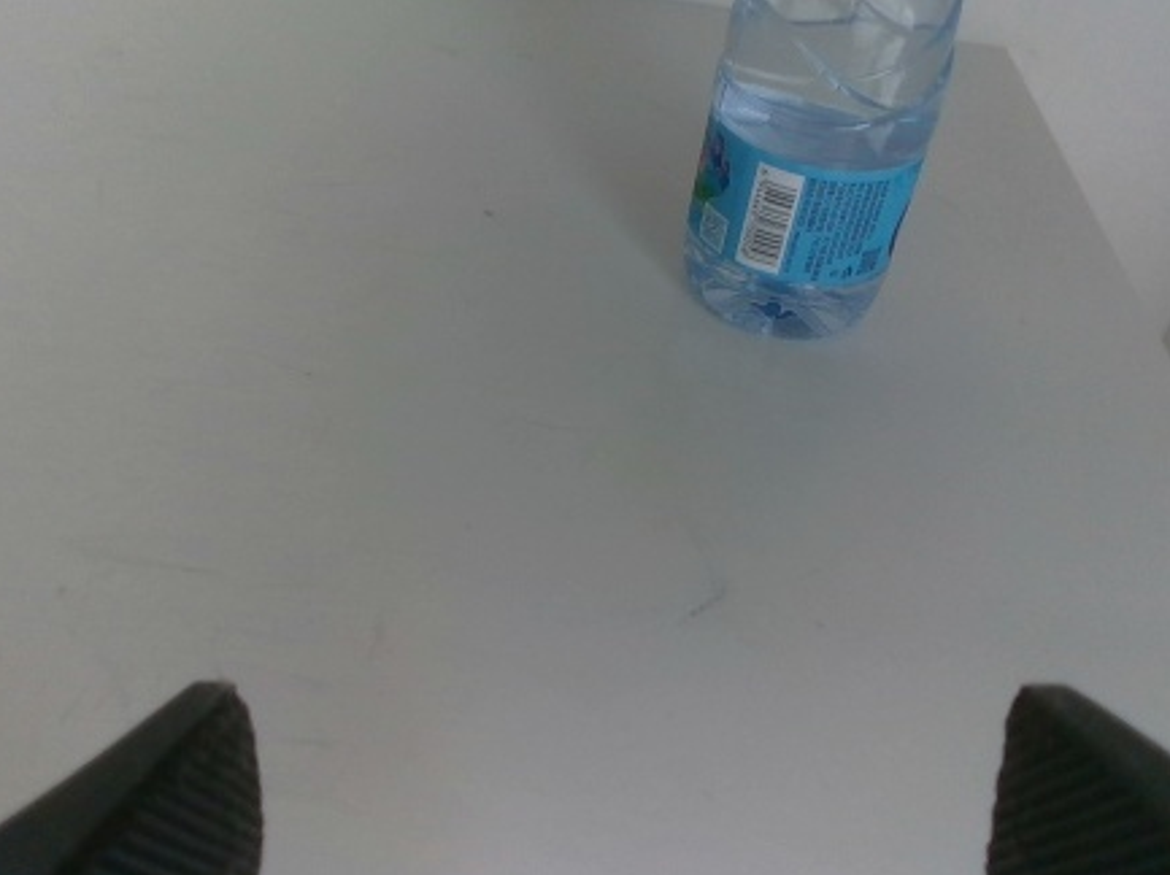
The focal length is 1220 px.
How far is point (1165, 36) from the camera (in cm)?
57.7
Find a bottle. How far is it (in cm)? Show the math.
Pixel: (836, 60)
Endpoints: (711, 110), (922, 159)
Size in pixels = sqrt((922 - 711)^2 + (159 - 110)^2) = 217 px
Real size ≈ 6.3 cm
Depth = focal length * real size / size in pixels = 1220 * 6.3 / 217 = 35.4 cm
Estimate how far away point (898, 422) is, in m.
0.37
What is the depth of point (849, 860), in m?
0.26
